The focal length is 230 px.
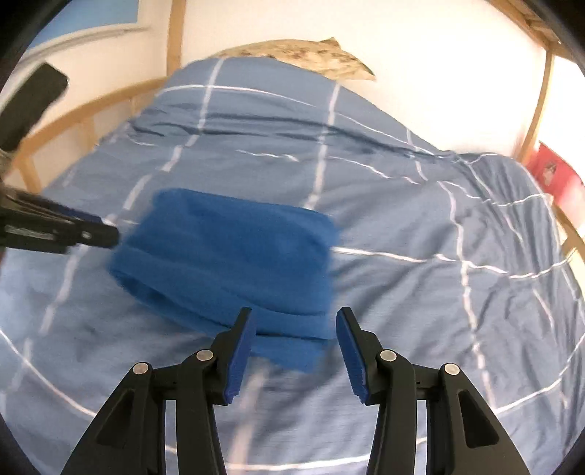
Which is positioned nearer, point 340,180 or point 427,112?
point 340,180

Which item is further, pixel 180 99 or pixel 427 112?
pixel 427 112

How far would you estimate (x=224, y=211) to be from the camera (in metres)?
0.231

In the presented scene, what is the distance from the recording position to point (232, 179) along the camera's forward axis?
374 millimetres

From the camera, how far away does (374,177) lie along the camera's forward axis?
463mm

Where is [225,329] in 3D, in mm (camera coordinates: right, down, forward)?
(-54, 63, 166)

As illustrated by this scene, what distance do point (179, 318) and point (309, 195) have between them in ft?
0.889

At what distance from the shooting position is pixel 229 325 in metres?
0.165

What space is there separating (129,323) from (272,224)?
0.209 metres

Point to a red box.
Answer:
(555, 178)

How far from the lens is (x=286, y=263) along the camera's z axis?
8.33 inches

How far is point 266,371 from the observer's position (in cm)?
20.5

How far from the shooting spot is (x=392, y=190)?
406mm

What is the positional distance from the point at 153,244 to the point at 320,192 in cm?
27.2

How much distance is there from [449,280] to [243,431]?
361 mm

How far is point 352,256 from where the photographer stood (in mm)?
308

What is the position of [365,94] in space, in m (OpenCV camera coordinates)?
(0.299, -0.655, 0.746)

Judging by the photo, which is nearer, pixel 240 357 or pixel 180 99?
pixel 240 357
